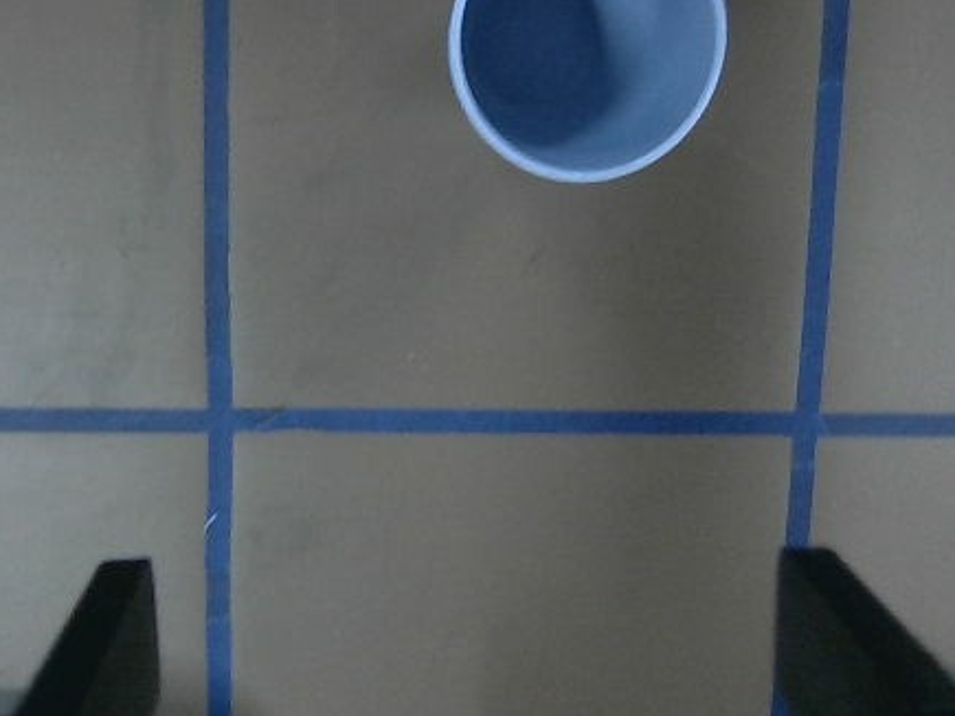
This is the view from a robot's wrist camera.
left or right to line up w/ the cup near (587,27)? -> right
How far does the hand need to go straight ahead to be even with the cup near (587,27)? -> Something like 9.5 in.
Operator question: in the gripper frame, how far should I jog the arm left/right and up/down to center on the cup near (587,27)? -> The gripper should go 2.5 in right and 4.0 in up.
